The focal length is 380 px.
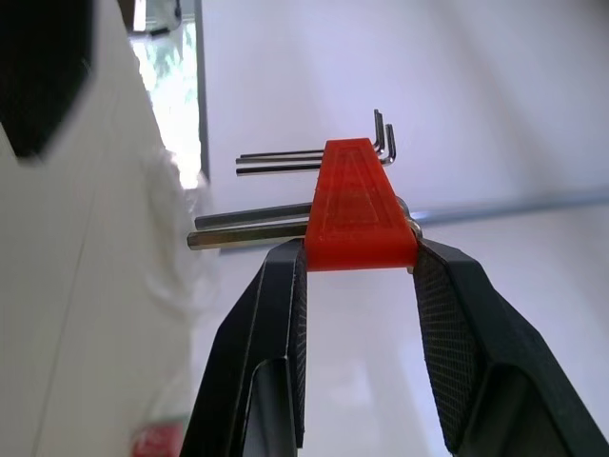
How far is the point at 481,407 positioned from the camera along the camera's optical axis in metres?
0.063

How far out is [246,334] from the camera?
65 millimetres

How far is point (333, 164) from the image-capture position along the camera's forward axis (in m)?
0.132

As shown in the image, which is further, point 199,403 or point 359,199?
point 359,199

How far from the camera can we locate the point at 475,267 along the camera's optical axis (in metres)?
0.076

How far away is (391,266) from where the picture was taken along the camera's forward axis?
0.095 m

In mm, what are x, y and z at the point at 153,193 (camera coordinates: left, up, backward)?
(211, 50, -536)

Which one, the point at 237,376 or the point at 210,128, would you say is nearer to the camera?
the point at 237,376

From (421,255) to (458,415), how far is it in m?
0.036

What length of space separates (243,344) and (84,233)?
341 mm

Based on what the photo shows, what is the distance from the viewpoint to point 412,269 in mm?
97

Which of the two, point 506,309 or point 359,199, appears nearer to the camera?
point 506,309

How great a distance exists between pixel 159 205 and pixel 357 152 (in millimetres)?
463

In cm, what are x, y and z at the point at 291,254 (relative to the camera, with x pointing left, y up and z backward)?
(0.2, -0.6, -8.5)

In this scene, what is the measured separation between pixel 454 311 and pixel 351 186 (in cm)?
5.9

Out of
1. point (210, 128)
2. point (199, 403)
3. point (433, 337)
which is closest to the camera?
point (199, 403)

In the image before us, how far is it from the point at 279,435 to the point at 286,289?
0.084 feet

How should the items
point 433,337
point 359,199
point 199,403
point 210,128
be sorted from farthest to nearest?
point 210,128 > point 359,199 > point 433,337 > point 199,403

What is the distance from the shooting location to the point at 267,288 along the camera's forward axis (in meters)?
0.073

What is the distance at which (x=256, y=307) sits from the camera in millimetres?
69

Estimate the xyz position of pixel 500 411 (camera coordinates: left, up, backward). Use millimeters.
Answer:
(-33, -30, -60)

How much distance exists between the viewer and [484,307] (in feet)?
0.218

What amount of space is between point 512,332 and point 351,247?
0.042 m
